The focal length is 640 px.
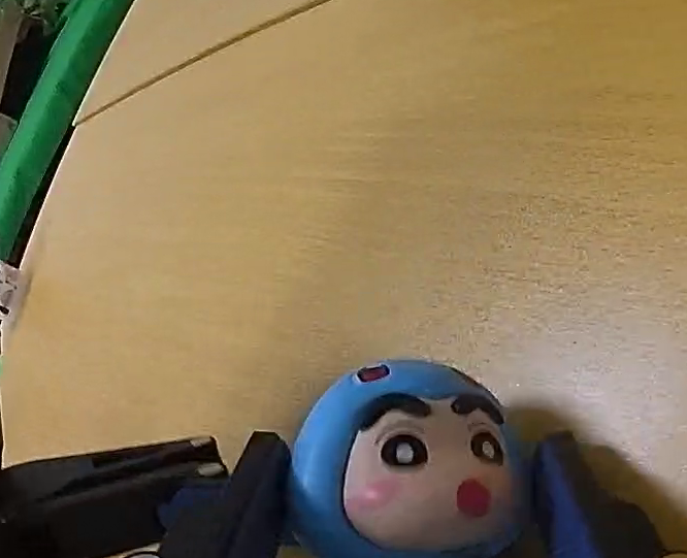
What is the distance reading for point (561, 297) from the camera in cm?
14.5

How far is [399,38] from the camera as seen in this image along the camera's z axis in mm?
240

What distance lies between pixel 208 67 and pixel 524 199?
11.95 inches

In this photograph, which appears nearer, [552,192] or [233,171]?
[552,192]

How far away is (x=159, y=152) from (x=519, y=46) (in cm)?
29.3

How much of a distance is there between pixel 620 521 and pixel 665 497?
0.04 meters

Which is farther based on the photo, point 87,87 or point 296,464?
point 87,87

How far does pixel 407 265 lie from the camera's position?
19.0 centimetres

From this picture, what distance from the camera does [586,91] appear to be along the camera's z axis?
0.524ft

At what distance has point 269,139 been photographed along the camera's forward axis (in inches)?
11.51

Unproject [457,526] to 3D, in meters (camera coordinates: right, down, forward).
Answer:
(0.017, 0.039, 0.093)

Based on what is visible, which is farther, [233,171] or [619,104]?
[233,171]

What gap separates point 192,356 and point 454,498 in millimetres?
200

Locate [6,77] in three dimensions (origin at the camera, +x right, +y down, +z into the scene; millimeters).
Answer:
(-897, -518, 1440)

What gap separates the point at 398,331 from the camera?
183 mm

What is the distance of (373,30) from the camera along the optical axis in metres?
0.26

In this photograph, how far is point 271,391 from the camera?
0.724 ft

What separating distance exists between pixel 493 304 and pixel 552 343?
0.88 inches

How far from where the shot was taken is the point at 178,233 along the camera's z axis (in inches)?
13.19

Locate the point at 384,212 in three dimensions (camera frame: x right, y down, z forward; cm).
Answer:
(1.3, -2.2, 20.8)

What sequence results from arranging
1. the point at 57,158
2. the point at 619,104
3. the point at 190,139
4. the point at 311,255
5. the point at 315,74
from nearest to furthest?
1. the point at 619,104
2. the point at 311,255
3. the point at 315,74
4. the point at 190,139
5. the point at 57,158

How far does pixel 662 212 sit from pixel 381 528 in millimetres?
94

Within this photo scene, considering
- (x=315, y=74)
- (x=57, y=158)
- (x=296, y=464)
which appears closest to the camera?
(x=296, y=464)
